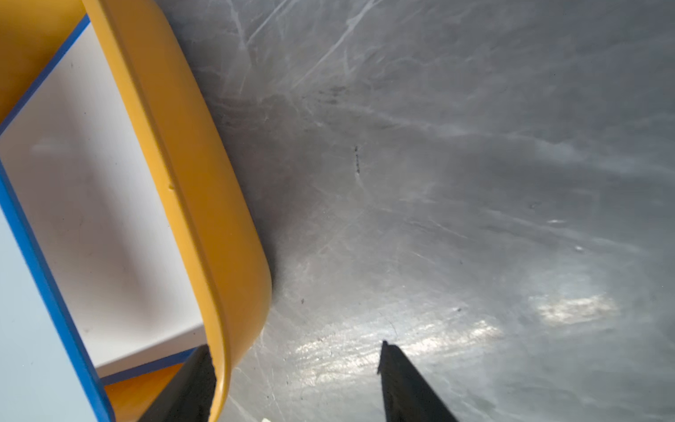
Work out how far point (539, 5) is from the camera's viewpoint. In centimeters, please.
13.0 centimeters
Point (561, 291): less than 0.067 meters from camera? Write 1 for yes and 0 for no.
0
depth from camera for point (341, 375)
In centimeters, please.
18.1 centimeters
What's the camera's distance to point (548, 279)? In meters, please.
0.144 meters
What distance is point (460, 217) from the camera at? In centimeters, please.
15.0 centimeters
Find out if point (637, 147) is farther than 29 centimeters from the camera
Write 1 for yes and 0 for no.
0
